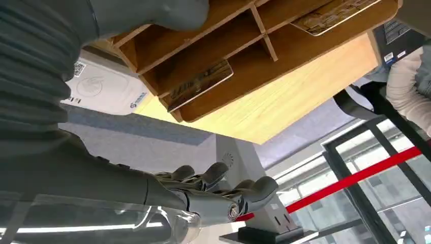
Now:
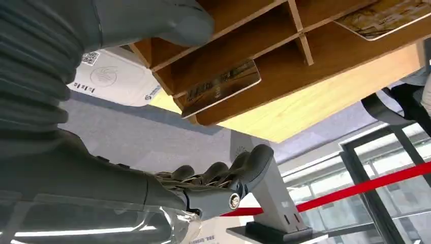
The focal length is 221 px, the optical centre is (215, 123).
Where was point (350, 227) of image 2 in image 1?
[340, 225]
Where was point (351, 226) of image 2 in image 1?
[341, 224]
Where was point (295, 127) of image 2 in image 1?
[275, 127]
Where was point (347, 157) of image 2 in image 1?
[330, 156]
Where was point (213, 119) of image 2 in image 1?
[196, 114]
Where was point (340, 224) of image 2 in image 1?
[330, 223]
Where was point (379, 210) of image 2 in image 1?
[365, 205]
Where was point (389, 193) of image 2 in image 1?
[372, 188]
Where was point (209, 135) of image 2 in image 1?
[194, 146]
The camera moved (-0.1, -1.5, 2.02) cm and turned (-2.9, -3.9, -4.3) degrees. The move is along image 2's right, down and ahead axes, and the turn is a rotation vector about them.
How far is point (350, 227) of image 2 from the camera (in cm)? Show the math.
Match in image 1: (340, 225)
Lens distortion: small
Corrected for the turn = (340, 225) rotated by (2.9, 3.9, 4.3) degrees = (350, 225)
Disparity in y = 225 - 227 = -2 px, too small to triangulate
Depth by eye ≈ 255.9 cm
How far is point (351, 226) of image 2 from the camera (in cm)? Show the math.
Match in image 1: (341, 224)
Lens distortion: small
Corrected for the turn = (341, 224) rotated by (2.9, 3.9, 4.3) degrees = (351, 224)
Disparity in y = 224 - 226 = -2 px, too small to triangulate
Depth by eye ≈ 255.6 cm
